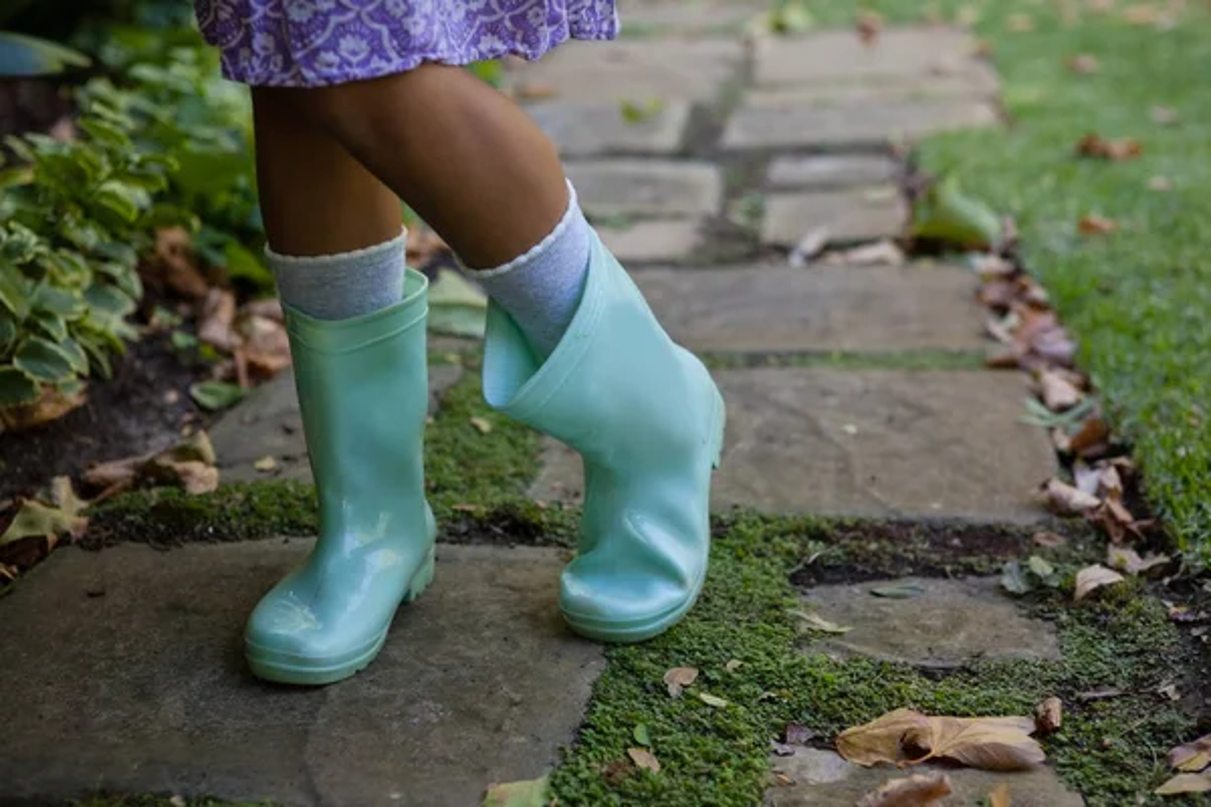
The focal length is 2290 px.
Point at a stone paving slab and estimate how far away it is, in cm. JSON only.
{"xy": [866, 444], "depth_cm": 165.0}
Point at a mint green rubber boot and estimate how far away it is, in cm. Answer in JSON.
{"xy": [354, 493], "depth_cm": 135.7}
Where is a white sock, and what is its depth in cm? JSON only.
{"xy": [545, 281], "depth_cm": 128.5}
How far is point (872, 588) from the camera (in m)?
1.433
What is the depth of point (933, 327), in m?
1.907
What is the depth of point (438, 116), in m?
1.212
